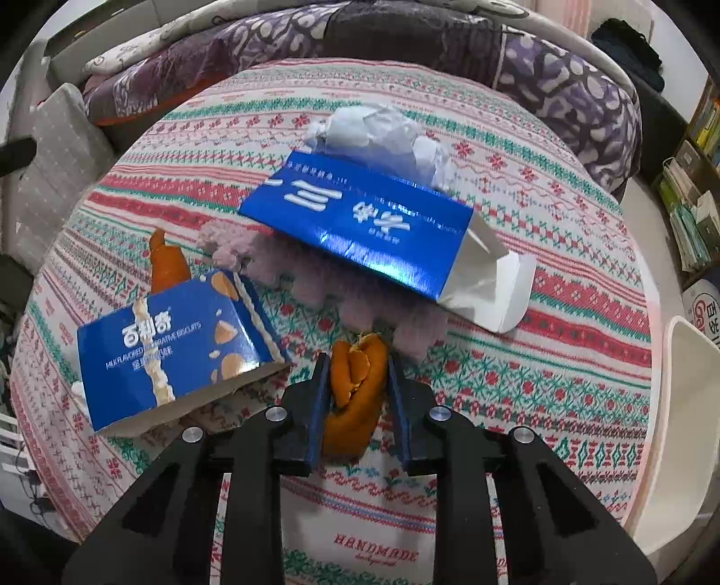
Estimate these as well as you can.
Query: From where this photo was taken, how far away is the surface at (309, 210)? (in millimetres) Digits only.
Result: 122
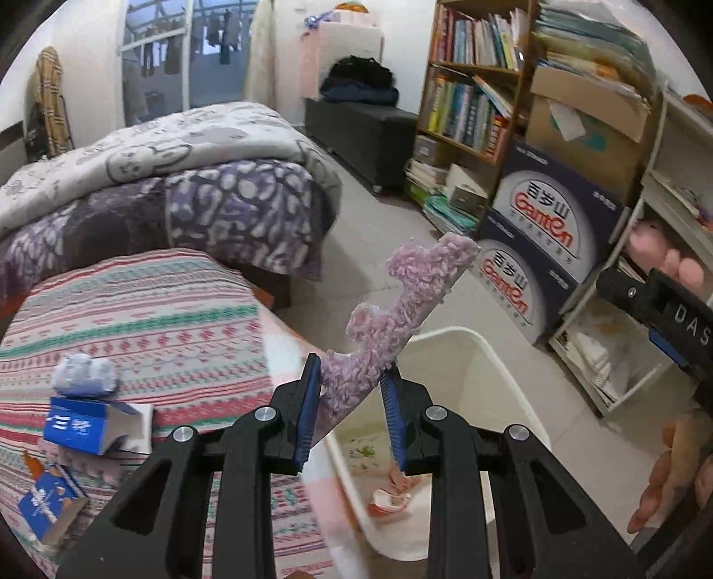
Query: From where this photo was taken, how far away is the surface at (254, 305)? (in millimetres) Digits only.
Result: 332
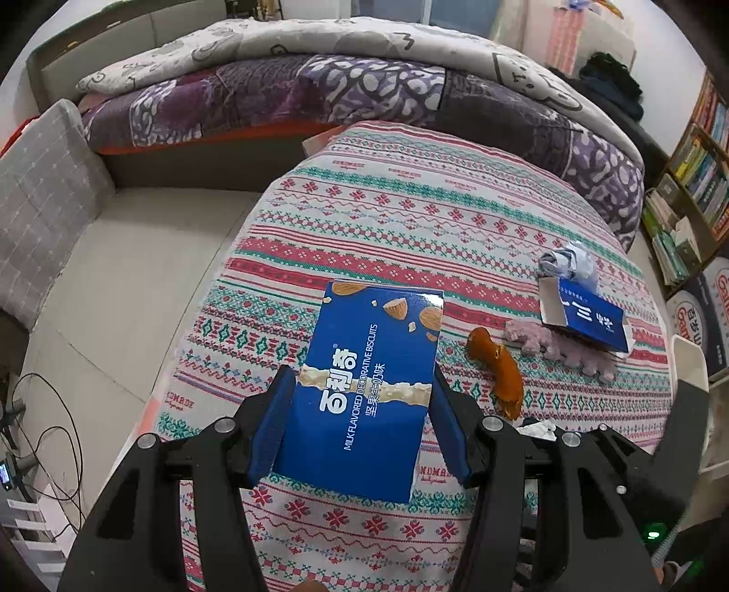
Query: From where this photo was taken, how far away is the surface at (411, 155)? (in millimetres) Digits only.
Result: 346
